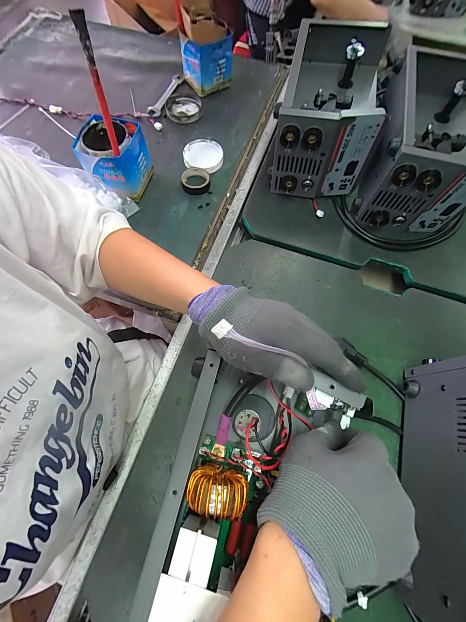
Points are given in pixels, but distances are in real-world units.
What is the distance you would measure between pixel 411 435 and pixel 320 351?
0.893ft

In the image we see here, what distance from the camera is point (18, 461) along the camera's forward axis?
0.199 m

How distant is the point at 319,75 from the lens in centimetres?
56.2

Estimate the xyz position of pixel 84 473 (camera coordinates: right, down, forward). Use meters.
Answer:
(-0.146, 0.159, 0.257)

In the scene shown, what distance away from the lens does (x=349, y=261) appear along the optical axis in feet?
1.629

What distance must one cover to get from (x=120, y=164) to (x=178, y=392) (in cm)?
39.7

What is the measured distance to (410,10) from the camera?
2.804 ft

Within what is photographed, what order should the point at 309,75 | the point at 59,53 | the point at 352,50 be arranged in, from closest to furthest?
the point at 352,50 < the point at 309,75 < the point at 59,53

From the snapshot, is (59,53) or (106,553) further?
(59,53)

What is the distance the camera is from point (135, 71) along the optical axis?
663 mm

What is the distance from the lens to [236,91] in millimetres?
666

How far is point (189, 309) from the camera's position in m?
0.254

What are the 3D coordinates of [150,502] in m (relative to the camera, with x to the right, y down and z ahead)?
(-0.111, 0.258, 0.353)

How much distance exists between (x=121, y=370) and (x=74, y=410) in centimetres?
10.6

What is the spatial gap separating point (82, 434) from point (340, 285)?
17.37 inches

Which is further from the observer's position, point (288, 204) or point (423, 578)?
point (288, 204)

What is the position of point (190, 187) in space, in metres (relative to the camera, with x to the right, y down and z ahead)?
(-0.087, -0.253, 0.537)

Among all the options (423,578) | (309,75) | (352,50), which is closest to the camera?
(423,578)

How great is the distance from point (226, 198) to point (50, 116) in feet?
1.529

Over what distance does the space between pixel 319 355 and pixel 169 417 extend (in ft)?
0.860

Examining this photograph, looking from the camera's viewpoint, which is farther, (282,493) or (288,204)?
(288,204)

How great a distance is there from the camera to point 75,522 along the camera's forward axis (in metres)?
0.249

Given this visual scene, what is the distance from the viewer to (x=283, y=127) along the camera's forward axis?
41.8 centimetres
